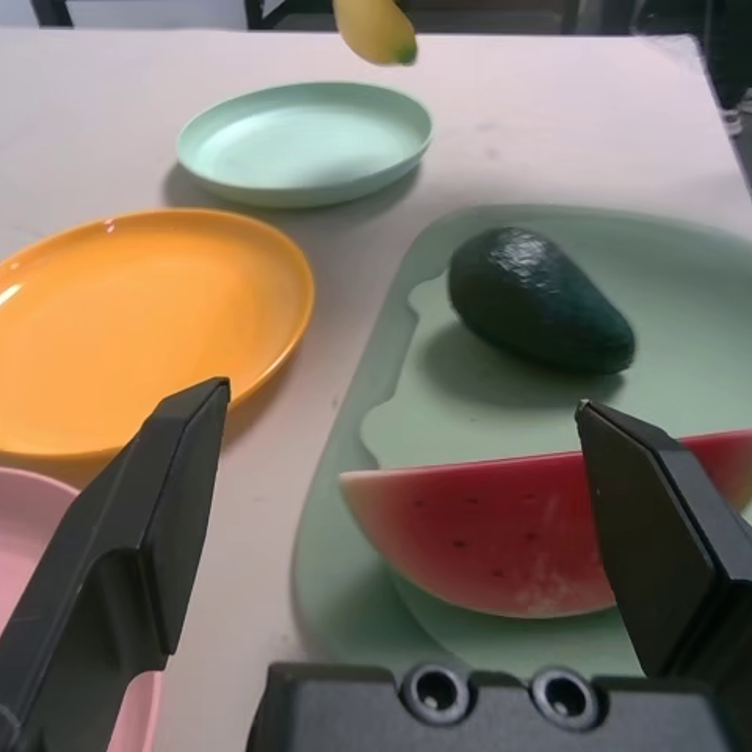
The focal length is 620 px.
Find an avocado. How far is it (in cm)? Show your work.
Position in the image: (520, 293)
Edges: (465, 242), (604, 373)
Size in the image = sqrt((604 - 465)**2 + (373 - 242)**2) = 191 px
Actual size ~ 7.7 cm
Depth = focal length * actual size / size in the image = 620 * 7.7 / 191 = 25.0 cm
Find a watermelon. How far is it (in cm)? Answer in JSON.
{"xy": [494, 536], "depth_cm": 16.6}
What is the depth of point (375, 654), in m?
0.183
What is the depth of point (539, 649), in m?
0.178
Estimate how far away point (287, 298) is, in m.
0.305
